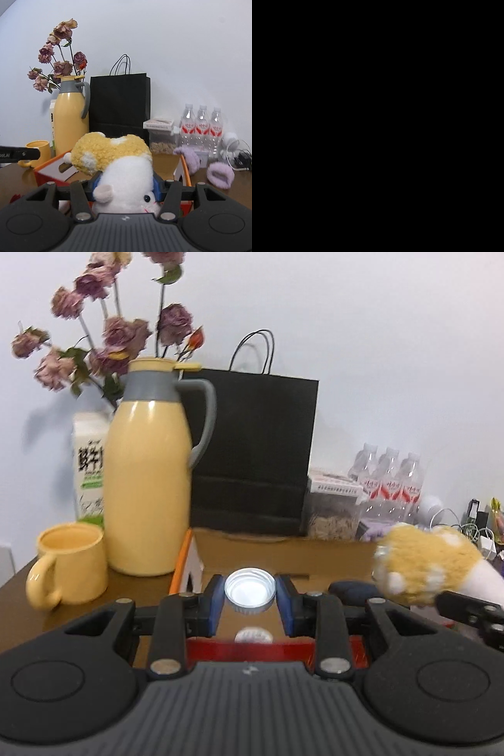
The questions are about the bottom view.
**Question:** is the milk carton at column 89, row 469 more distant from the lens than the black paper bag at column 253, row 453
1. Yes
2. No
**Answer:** 2

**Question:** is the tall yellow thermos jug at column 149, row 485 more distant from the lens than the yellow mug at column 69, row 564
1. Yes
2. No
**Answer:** 1

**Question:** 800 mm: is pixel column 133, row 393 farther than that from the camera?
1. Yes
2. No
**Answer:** 2

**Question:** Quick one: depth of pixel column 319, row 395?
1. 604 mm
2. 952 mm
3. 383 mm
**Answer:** 1

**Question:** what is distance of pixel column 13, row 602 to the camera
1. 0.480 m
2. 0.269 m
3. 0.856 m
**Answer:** 2

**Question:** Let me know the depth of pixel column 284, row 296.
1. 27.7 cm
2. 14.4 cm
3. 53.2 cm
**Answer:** 3

